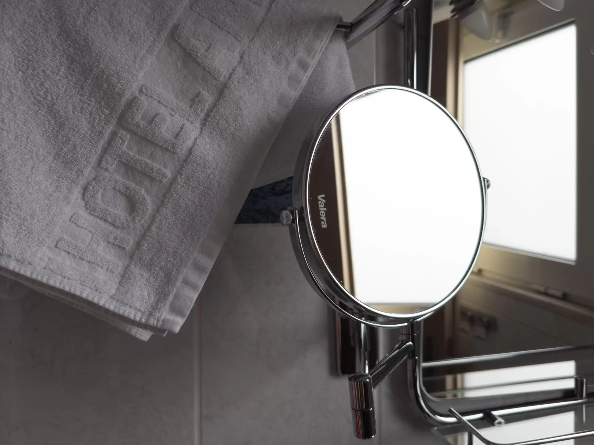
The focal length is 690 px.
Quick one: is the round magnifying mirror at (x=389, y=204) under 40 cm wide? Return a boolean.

true

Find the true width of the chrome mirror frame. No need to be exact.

17 cm

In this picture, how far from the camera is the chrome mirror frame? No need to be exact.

54 cm

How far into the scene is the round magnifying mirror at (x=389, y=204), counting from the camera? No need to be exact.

58 cm

